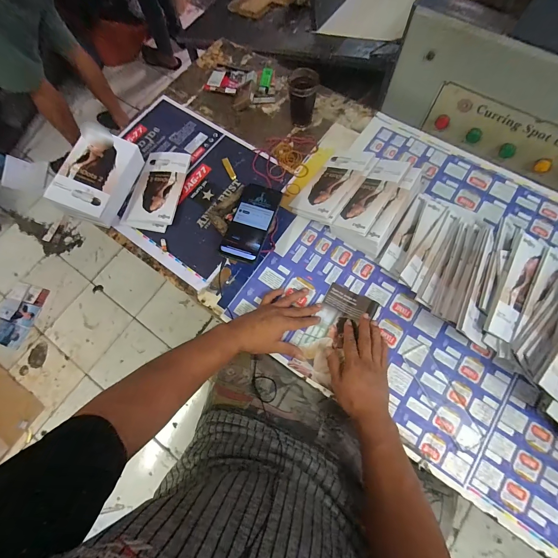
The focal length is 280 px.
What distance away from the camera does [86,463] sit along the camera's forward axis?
0.941 ft

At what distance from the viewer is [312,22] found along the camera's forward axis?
0.88m

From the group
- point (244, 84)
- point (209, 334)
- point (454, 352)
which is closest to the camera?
point (209, 334)

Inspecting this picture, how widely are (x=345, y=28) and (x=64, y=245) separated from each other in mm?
1516

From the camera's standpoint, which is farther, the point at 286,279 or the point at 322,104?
the point at 322,104

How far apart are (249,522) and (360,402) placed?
21.3 cm

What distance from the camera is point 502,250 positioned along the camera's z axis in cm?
48.0

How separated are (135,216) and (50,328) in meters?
1.08

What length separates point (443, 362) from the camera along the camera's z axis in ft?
1.60

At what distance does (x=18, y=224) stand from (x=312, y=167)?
1.63 metres

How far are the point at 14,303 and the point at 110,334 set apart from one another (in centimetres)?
51.1

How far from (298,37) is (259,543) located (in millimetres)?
1215

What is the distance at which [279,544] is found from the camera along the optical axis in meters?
0.27

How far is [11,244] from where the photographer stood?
56.10 inches

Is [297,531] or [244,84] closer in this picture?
[297,531]

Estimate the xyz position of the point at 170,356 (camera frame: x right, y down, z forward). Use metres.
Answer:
(-0.153, 0.109, 0.397)

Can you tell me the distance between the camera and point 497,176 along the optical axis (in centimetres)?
59.8

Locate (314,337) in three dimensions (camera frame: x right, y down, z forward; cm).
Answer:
(6.5, 10.6, 51.2)

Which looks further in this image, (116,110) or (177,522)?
(116,110)

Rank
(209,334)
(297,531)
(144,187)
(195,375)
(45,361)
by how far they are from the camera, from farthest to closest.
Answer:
(45,361), (144,187), (209,334), (195,375), (297,531)

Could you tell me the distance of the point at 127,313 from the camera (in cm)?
128.3

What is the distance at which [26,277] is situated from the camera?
135.5cm

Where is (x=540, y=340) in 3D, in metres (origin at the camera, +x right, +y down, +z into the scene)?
(0.411, 0.097, 0.442)
